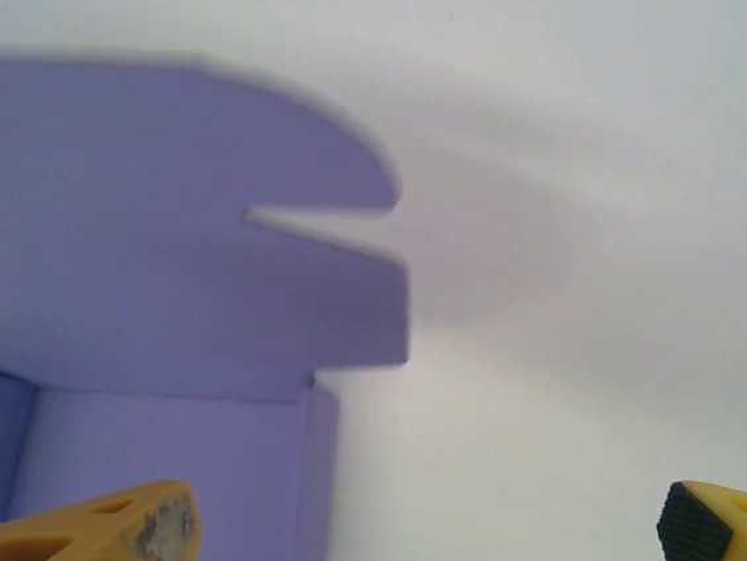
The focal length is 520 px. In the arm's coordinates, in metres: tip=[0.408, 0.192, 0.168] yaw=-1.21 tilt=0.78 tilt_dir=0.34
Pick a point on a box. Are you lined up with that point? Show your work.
Box: pixel (168, 327)
Where the gripper would land, going straight down: (422, 499)
Error right in the picture ≈ -0.087 m
Error up in the picture ≈ 0.056 m
Picture right, in the arm's axes = (cos(yaw), sin(yaw)) = (cos(-1.21), sin(-1.21)) = (0.353, -0.936)
Picture up, in the arm's axes = (-sin(yaw), cos(yaw)) = (0.936, 0.353)
Move = error right × picture right + error up × picture up = -0.087 × (0.353, -0.936) + 0.056 × (0.936, 0.353) = (0.022, 0.101) m
Target = tip + move = (0.408, 0.192) + (0.022, 0.101) = (0.430, 0.293) m
Distance to move = √(0.022² + 0.101²) = 0.103 m
Lined up (within 0.02 m)? 0.103 ≥ 0.02, so no
